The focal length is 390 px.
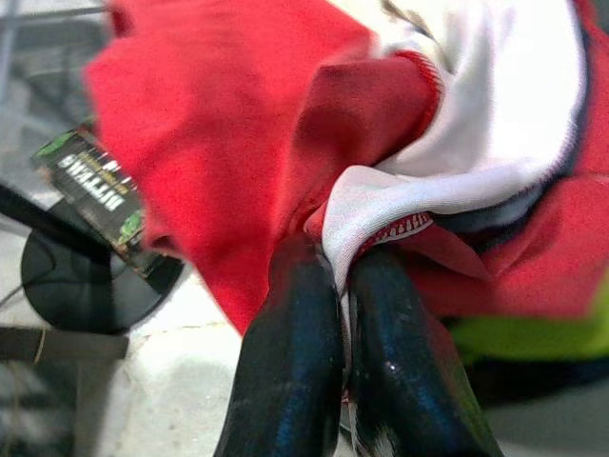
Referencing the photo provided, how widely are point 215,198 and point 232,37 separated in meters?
0.07

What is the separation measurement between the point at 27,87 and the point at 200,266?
41.52 inches

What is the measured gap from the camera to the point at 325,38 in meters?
0.13

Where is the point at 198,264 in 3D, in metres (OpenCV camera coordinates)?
(-0.028, 0.009, 0.100)

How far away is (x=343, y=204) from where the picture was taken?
81 mm

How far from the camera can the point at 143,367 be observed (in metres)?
0.72

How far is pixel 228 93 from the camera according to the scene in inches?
4.55

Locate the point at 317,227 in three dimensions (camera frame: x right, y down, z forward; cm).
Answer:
(0.2, -0.1, 8.7)

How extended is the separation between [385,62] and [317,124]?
0.03m

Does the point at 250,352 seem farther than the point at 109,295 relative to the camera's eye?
No

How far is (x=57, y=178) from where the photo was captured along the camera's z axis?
64.7 centimetres

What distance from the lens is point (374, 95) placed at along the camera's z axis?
9.6 centimetres

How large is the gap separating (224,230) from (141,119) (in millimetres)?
46

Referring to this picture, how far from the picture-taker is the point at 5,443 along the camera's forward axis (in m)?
0.69

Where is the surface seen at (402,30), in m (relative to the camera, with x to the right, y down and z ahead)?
(0.035, -0.072, 0.138)

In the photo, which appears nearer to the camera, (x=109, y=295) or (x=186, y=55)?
(x=186, y=55)

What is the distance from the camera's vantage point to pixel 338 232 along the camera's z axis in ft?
0.25

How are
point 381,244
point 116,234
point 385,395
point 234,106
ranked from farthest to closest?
point 116,234 > point 234,106 > point 381,244 > point 385,395

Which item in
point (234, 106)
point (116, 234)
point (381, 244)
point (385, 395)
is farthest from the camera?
point (116, 234)

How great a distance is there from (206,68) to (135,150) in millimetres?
35

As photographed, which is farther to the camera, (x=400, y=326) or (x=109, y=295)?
(x=109, y=295)

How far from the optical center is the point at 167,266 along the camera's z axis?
0.74 meters

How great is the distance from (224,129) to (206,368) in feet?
2.27
